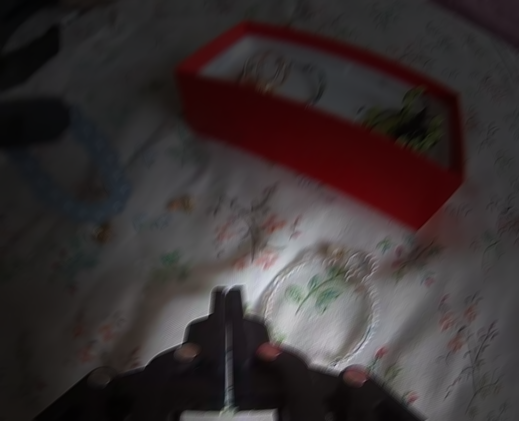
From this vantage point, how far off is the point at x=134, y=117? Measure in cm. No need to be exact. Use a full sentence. The image puts the point at x=134, y=117 at a depth of 20 cm.
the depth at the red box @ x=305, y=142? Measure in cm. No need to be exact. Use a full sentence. The red box @ x=305, y=142 is at a depth of 15 cm.
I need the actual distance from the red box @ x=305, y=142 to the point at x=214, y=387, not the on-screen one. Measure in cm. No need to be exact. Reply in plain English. Straight-line distance, the red box @ x=305, y=142 to the point at x=214, y=387: 13 cm.
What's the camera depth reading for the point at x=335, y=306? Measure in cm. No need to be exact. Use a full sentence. The z-distance from the camera to the point at x=335, y=306 is 14 cm.
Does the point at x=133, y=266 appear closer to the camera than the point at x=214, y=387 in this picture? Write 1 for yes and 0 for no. 0
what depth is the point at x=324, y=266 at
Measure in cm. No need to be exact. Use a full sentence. From the viewpoint of this photo, the point at x=324, y=266 is 15 cm away.
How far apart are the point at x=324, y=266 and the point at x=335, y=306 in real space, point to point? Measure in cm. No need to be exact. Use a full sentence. Going straight from the point at x=324, y=266 to the point at x=335, y=306 covers 2 cm.
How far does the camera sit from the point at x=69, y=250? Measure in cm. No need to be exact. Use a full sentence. The range from the camera to the point at x=69, y=250 is 15 cm.
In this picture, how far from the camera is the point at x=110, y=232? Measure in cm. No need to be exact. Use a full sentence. Looking through the camera, the point at x=110, y=232 is about 16 cm away.
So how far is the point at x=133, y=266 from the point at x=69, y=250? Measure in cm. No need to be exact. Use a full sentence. Taking depth into account, the point at x=133, y=266 and the point at x=69, y=250 are 5 cm apart.
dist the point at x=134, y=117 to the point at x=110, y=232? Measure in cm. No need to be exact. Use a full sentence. The Euclidean distance from the point at x=134, y=117 to the point at x=110, y=232 measures 10 cm.
